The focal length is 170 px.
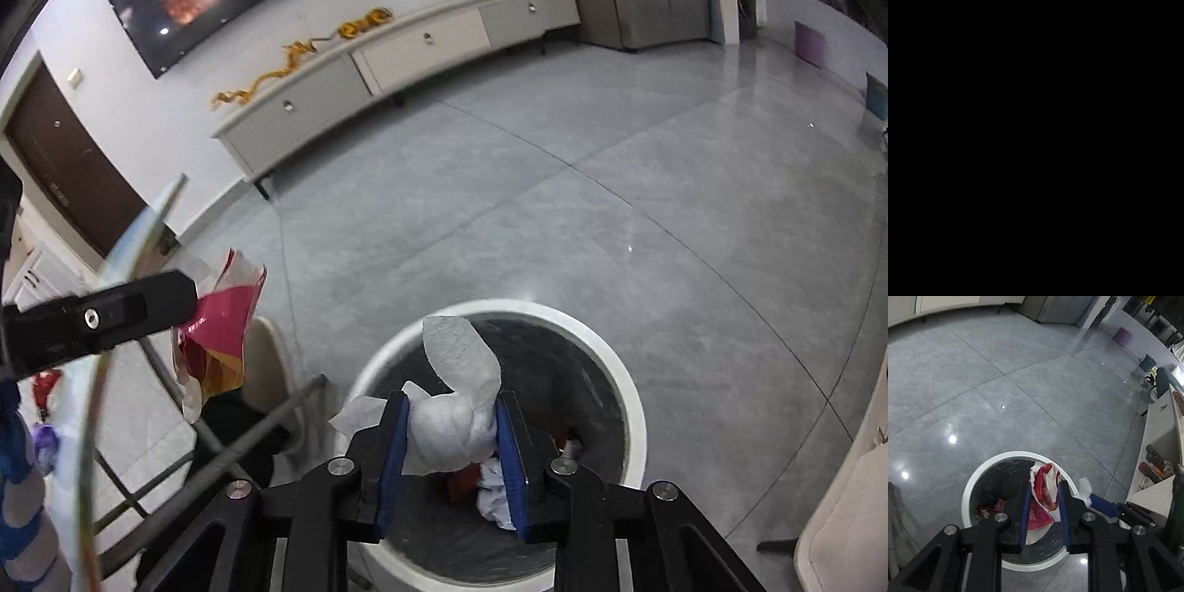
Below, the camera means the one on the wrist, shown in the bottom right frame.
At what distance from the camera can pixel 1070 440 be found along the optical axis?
2.593ft

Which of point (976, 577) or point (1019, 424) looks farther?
point (1019, 424)

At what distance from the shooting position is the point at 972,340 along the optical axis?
0.930 m

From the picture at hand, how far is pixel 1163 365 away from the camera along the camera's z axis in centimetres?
249.6

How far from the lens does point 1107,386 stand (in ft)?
4.201

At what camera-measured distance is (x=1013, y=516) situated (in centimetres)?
8.4

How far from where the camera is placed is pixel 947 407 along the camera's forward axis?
24.82 inches

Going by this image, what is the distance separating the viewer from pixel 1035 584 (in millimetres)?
424

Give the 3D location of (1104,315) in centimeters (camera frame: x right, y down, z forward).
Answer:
(130.2, -250.0, 234.1)

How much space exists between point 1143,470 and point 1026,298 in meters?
1.936

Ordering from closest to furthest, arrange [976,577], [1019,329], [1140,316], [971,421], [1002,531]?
[976,577] < [1002,531] < [971,421] < [1019,329] < [1140,316]

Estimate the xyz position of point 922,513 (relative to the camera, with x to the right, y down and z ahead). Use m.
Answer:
(-0.367, 0.223, 0.414)

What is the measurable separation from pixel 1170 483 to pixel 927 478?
829mm

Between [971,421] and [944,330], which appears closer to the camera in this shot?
[971,421]

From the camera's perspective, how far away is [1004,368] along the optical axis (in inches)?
34.73

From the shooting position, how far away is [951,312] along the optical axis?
1.062 metres

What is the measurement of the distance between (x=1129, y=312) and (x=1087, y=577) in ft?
13.832

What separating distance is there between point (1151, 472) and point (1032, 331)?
1485mm

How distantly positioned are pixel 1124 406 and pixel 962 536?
1.430 m

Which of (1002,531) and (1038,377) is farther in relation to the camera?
(1038,377)

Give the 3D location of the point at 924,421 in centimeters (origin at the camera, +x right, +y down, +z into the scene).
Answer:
(-44.9, -8.9, 56.1)

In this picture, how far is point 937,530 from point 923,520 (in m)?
0.059

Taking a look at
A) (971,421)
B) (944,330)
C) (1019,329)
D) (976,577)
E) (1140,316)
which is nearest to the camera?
(976,577)
